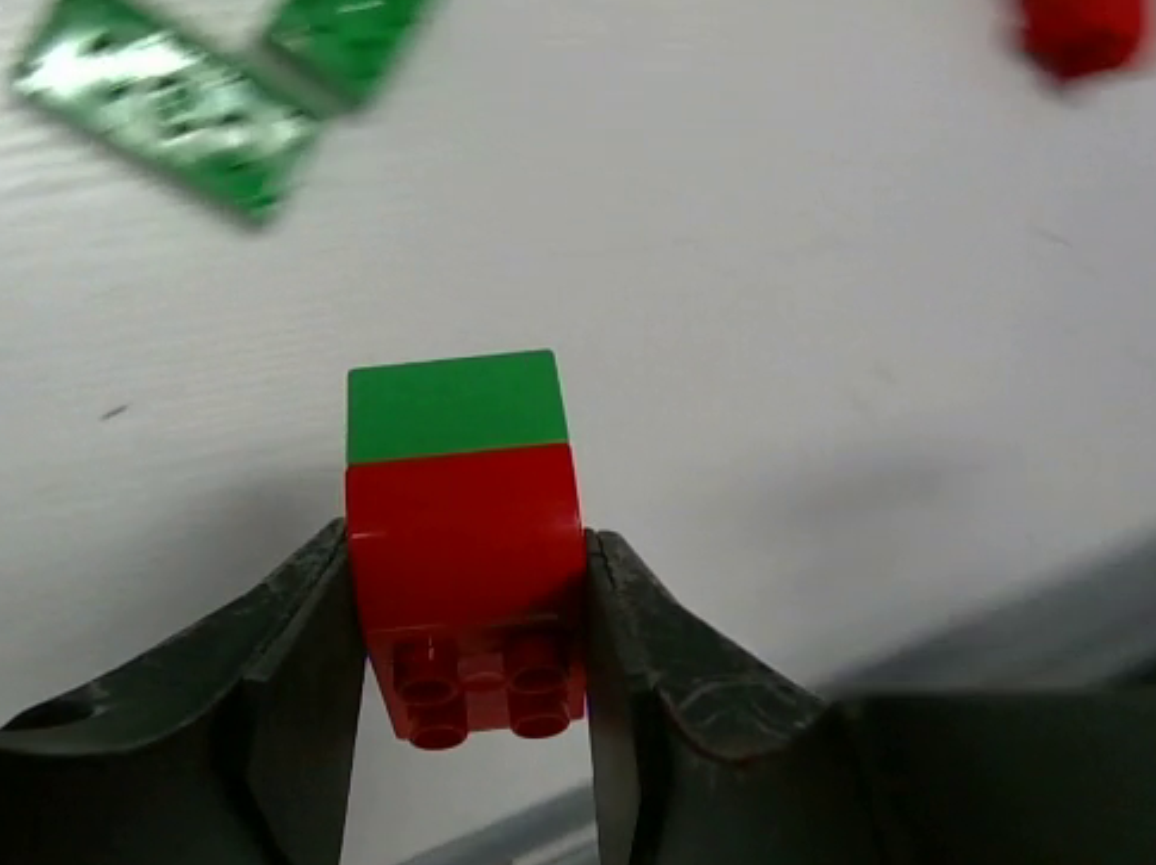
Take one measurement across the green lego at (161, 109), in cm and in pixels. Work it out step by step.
Real span: about 3.3 cm
Endpoints: (133, 158), (202, 41)
Apparent span = sqrt((202 - 133)^2 + (158 - 41)^2) = 136 px
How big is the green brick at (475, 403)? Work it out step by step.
Real span: about 3.1 cm
Endpoints: (349, 417), (560, 395)
Apparent span = sqrt((560 - 349)^2 + (417 - 395)^2) = 212 px
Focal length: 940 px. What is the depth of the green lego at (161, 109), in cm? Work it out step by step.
Depth = focal length * real span / apparent span = 940 * 3.3 / 136 = 22.8 cm
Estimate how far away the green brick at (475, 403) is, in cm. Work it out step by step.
Depth = focal length * real span / apparent span = 940 * 3.1 / 212 = 13.7 cm
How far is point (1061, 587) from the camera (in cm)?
39.9
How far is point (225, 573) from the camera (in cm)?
24.9
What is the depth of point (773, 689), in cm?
8.2
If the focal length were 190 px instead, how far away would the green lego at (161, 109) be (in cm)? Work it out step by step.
Depth = focal length * real span / apparent span = 190 * 3.3 / 136 = 4.6 cm
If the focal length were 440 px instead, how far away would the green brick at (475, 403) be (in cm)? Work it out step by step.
Depth = focal length * real span / apparent span = 440 * 3.1 / 212 = 6.4 cm
